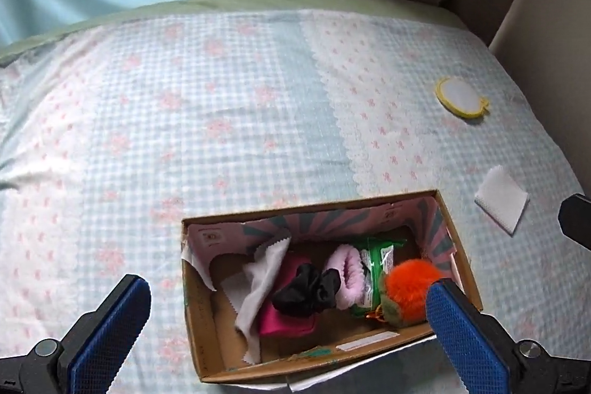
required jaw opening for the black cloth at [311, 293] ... 2.1 inches.
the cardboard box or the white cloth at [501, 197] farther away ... The white cloth.
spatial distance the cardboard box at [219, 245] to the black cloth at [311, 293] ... 5.0 inches.
